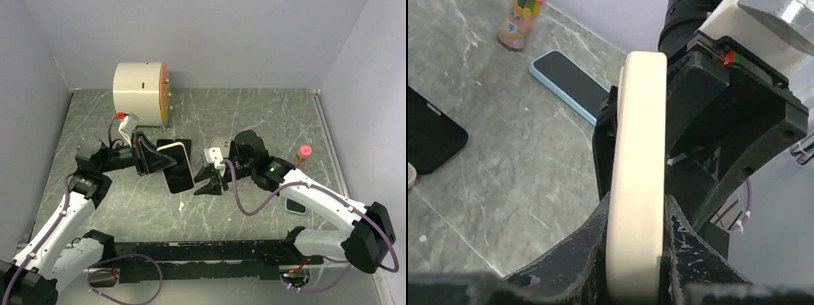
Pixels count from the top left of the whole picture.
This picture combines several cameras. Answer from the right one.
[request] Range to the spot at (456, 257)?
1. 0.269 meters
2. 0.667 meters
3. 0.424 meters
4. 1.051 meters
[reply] 3. 0.424 meters
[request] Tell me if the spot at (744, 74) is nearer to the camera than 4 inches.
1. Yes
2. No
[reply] 2. No
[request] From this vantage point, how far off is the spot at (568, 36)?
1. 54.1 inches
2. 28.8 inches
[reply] 2. 28.8 inches
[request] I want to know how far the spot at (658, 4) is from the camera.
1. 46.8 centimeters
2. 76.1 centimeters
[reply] 2. 76.1 centimeters
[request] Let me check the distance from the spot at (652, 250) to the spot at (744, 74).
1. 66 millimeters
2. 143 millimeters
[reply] 2. 143 millimeters
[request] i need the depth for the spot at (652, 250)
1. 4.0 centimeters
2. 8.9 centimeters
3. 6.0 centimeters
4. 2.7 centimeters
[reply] 2. 8.9 centimeters
